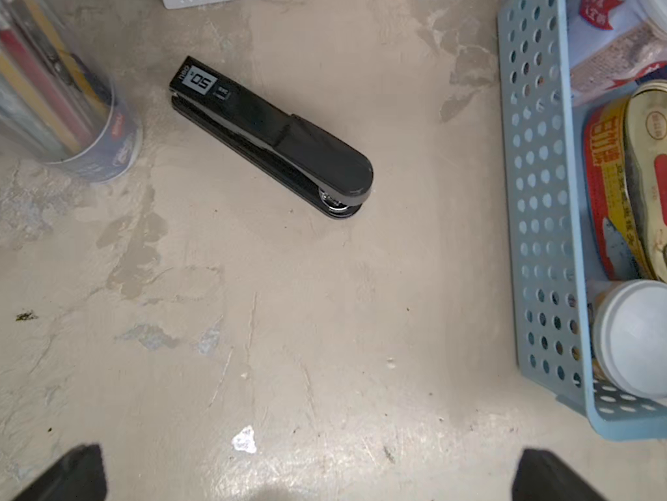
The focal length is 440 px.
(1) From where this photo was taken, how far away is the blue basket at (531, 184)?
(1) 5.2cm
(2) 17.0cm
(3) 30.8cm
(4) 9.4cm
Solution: (3) 30.8cm
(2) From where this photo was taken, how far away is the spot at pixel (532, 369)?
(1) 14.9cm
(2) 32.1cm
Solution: (2) 32.1cm
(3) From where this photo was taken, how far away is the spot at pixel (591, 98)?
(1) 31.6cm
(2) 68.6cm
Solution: (1) 31.6cm
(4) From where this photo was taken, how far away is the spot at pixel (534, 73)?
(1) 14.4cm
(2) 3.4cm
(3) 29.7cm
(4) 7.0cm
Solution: (3) 29.7cm
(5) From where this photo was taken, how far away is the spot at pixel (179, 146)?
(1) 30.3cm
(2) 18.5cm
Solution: (1) 30.3cm
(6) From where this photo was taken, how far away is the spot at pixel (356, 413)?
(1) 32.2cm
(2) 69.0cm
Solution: (1) 32.2cm
